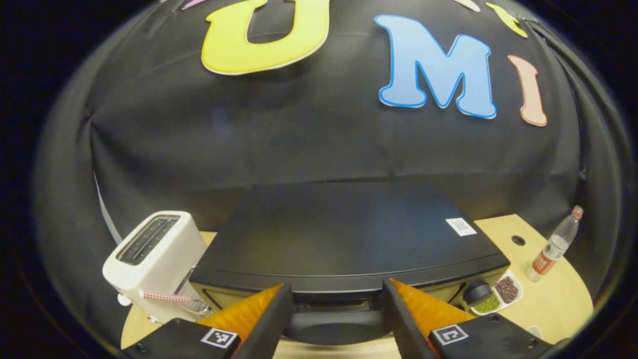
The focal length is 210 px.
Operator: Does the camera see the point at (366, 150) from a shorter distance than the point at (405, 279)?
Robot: nope
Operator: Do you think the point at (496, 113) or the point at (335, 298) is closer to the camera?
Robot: the point at (335, 298)
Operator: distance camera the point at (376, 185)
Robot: 34.1 cm
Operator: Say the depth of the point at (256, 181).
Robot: 47.3 cm
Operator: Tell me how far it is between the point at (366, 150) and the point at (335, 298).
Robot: 36.2 cm
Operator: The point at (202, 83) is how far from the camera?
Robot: 36.7 cm
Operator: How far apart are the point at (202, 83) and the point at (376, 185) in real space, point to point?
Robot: 46.1 cm
